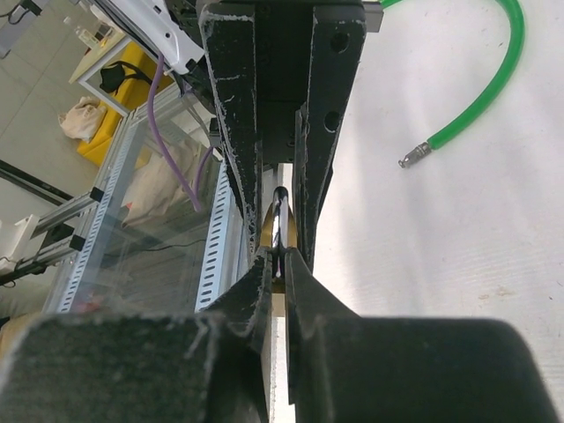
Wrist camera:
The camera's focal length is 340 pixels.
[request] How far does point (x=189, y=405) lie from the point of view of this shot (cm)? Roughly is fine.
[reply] About 3 centimetres from the camera.
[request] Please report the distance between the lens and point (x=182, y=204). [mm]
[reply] Roughly 630 millimetres.
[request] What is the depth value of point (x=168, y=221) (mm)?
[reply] About 634 millimetres.
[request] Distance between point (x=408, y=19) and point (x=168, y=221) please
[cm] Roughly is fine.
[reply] The distance is about 50 centimetres.
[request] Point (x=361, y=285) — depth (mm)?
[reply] It's about 317 millimetres away.
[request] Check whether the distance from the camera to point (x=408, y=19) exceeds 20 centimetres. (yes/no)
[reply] Yes
